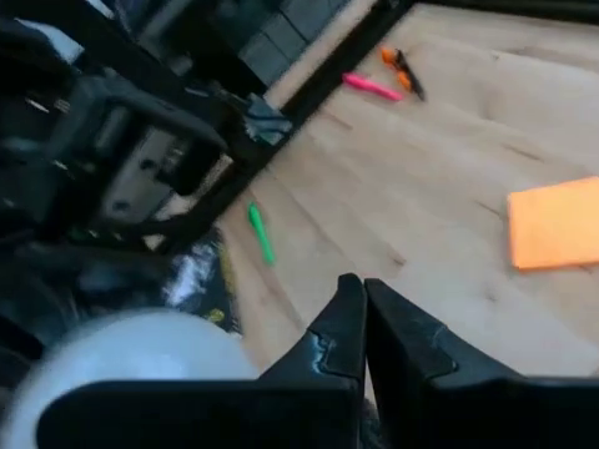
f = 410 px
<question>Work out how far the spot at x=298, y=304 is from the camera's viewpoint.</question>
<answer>47.3 centimetres.</answer>
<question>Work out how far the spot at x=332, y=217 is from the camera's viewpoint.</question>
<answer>51.1 centimetres.</answer>
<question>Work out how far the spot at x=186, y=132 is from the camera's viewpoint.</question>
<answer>15.1 centimetres.</answer>
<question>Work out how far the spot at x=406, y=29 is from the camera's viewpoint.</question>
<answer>62.2 centimetres.</answer>
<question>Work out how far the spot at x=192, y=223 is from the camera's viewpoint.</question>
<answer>67.4 centimetres.</answer>
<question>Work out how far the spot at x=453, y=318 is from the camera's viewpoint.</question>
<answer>34.7 centimetres.</answer>
